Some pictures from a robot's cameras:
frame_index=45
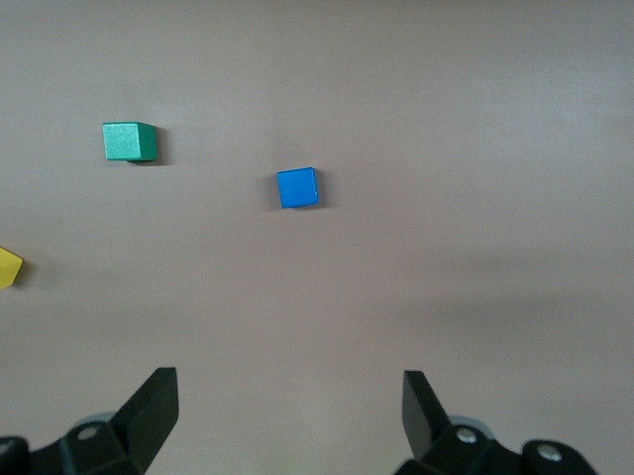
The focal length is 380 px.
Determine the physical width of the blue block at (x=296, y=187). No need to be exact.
I'd estimate 5cm.
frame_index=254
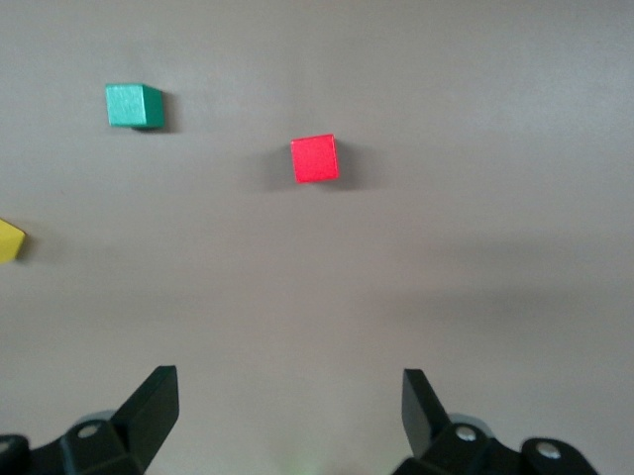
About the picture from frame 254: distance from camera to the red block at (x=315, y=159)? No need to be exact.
Roughly 47cm from the viewpoint.
